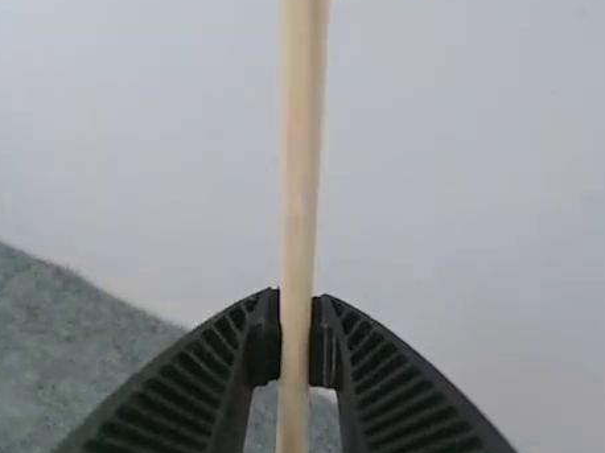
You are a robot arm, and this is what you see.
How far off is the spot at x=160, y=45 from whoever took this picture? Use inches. 15.1 in.
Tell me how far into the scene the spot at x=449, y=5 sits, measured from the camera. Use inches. 12.1 in.
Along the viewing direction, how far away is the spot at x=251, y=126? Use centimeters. 38.8 cm.
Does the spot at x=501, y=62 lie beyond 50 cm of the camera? No.
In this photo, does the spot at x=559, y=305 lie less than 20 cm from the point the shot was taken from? No.
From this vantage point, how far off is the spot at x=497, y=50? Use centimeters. 31.1 cm.
